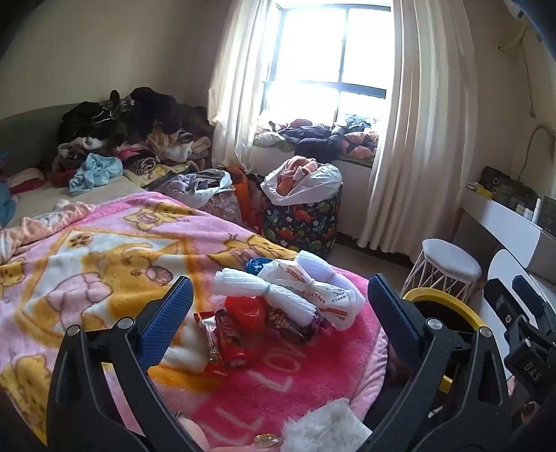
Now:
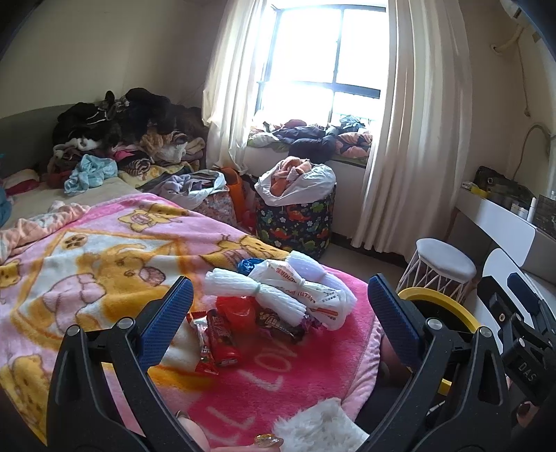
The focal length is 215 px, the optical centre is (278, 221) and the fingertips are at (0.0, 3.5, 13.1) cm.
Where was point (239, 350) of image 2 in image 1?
[248, 350]
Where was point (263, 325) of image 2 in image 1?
[272, 326]
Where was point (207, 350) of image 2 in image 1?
[216, 351]
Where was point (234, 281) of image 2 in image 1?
[244, 280]
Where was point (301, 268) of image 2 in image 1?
[310, 268]
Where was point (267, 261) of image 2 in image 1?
[276, 261]
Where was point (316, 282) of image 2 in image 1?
[326, 282]
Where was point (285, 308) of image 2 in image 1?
[295, 308]
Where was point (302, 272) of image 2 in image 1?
[311, 272]
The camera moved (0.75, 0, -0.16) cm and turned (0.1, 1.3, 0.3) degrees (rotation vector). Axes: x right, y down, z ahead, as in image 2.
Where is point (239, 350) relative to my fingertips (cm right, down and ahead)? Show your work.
Same point in image 1: (248, 350)
Lens distortion: too large to triangulate
Depth ≈ 24.0 cm
Right of the camera ≈ -5.0 cm
Down from the camera ≈ 16.9 cm
From the fingertips = (right, down, depth) − fingertips = (-5.0, 16.9, 24.0) − (0.0, 3.5, 13.1) = (-5.0, 13.4, 10.9) cm
Between the fingers? no
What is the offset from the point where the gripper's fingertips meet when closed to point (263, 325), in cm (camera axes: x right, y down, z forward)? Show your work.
Same point in image 1: (272, 326)
Lens distortion: small
Corrected for the turn = (272, 326) rotated by (-0.1, -1.3, -0.3) degrees = (268, 327)
Disparity in x = 268 − 263 = 5 px, too small to triangulate
Depth ≈ 26.3 cm
Right of the camera ≈ -1.9 cm
Down from the camera ≈ 14.1 cm
From the fingertips = (right, down, depth) − fingertips = (-1.9, 14.1, 26.3) − (0.0, 3.5, 13.1) = (-1.9, 10.6, 13.2) cm
Between the fingers? no
